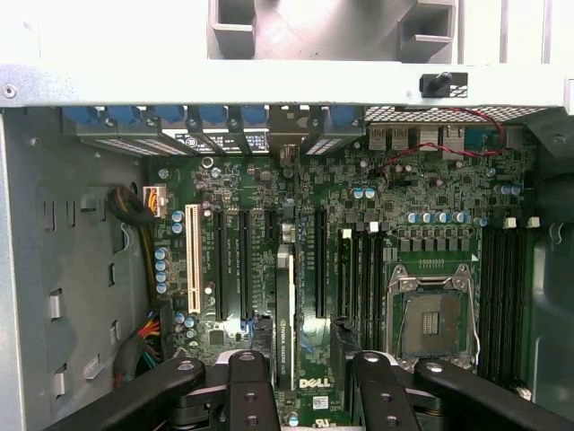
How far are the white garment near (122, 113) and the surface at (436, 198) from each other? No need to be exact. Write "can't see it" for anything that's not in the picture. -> can't see it
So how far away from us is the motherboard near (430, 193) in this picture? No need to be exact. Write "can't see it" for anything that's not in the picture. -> About 294 millimetres
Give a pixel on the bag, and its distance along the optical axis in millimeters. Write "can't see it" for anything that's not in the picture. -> can't see it
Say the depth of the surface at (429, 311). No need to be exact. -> About 300 millimetres
